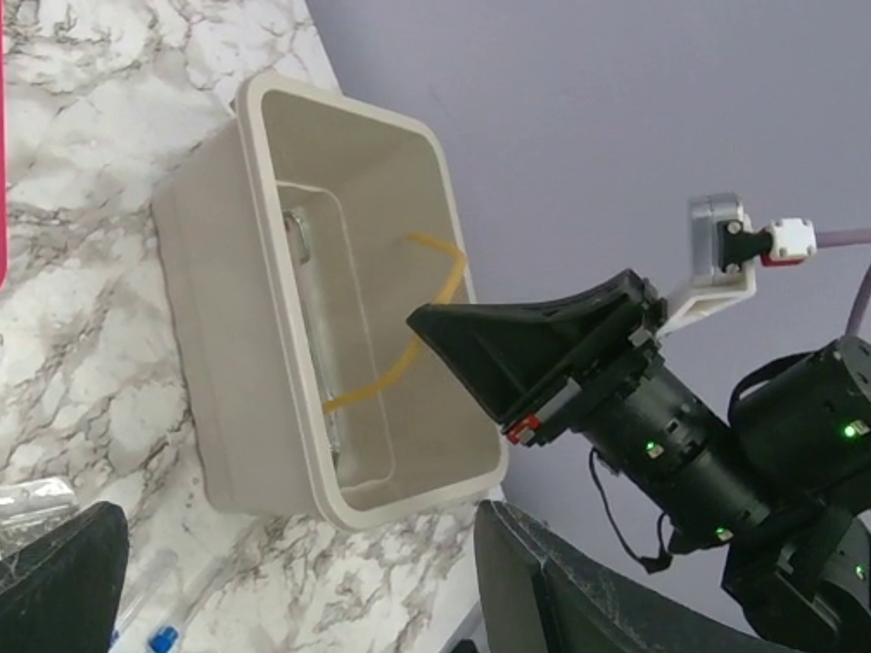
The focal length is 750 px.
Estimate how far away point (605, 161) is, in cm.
68.2
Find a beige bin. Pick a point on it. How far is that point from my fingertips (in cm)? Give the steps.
Where the fingertips would meet: pixel (304, 518), depth ≈ 14.9 cm
Beige bin: pixel (315, 194), depth ≈ 64.7 cm
Ahead = object depth − fingertip depth = 64.7 − 14.9 = 49.8 cm
Right of the fingertips ≈ -1.5 cm
Down from the fingertips ≈ -21.7 cm
Total distance = √(ahead² + right² + down²) = √(49.8² + (-1.5)² + (-21.7)²) = 54.3 cm
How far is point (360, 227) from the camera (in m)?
0.646
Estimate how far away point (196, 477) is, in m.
0.548
